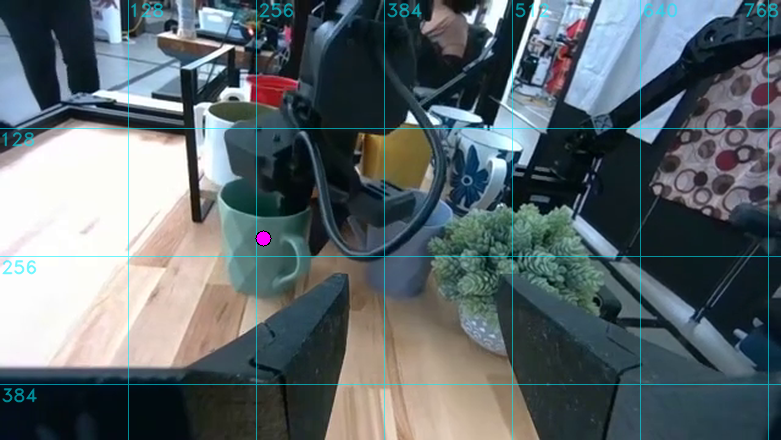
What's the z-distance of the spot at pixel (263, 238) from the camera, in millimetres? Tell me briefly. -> 356 mm, roughly.
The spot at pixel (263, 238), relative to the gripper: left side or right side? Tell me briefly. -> I'm going with left.
